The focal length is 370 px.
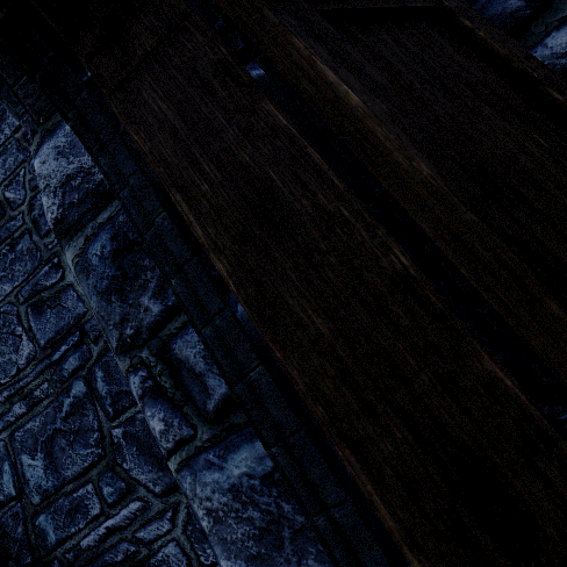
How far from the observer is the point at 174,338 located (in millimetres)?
1494

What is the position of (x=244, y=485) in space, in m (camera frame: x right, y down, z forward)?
(-0.14, 0.73, 1.32)

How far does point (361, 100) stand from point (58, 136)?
1742mm

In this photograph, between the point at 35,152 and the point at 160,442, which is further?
the point at 35,152

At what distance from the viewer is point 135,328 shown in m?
1.56

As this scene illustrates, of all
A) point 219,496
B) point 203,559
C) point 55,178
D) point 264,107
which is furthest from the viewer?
point 203,559

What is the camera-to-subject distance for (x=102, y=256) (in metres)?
1.67

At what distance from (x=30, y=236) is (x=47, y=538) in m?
3.08

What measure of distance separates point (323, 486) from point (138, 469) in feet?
9.70

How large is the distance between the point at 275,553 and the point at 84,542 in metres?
3.03

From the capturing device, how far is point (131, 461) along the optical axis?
3.22 m

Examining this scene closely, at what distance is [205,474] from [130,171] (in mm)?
1113

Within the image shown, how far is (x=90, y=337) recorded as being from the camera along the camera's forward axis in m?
3.57

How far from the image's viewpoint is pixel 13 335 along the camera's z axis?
3855mm

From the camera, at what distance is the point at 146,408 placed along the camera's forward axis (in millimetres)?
1504

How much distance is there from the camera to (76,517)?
10.8 feet

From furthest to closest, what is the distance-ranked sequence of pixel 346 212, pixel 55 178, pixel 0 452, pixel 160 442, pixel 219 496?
pixel 0 452 > pixel 55 178 > pixel 160 442 > pixel 219 496 > pixel 346 212

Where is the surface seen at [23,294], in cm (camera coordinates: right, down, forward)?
(-284, 12, 391)

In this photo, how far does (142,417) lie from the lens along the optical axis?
3263 mm

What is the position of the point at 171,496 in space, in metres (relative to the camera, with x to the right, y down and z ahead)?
(-0.96, 1.82, 3.06)

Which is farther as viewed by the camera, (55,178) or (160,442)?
(55,178)

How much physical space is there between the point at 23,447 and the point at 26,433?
14cm

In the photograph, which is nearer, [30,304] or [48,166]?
[48,166]
